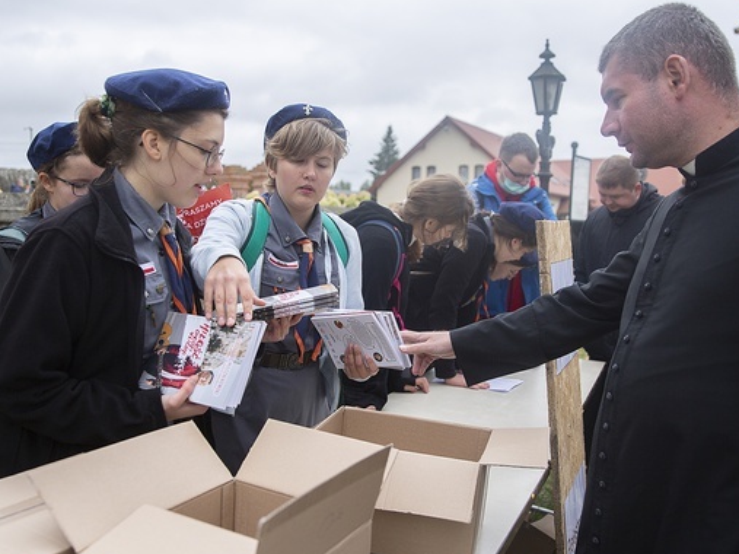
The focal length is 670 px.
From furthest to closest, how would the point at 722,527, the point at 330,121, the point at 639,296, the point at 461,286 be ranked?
the point at 461,286 > the point at 330,121 > the point at 639,296 > the point at 722,527

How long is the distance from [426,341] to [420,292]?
61.1 inches

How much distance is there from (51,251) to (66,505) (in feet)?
2.25

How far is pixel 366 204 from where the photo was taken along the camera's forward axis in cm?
330

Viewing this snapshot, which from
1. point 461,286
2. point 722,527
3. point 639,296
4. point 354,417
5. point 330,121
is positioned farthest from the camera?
point 461,286

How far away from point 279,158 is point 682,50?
140 cm

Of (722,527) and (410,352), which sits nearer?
(722,527)

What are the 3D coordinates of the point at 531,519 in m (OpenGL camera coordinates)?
(0.86, -1.29, -3.55)

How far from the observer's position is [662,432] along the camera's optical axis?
1.55 metres

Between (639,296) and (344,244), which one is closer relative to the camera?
(639,296)

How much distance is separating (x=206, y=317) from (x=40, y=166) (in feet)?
4.74

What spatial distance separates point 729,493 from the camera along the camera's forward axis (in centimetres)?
146

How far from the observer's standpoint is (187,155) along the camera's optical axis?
1.85 meters

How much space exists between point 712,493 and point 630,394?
0.90 feet

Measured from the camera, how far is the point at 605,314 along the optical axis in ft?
7.26

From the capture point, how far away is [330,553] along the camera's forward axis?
1.10 metres

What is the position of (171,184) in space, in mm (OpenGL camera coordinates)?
(-549, 255, -1861)

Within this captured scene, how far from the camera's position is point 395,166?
48662 millimetres

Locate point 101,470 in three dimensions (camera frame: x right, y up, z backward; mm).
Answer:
(-488, -351, -1194)

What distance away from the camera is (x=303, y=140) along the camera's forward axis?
2.51m

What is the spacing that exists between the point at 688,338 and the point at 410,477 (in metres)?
0.75

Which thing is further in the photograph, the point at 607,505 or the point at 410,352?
the point at 410,352

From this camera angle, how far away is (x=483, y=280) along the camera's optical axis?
4.21 meters
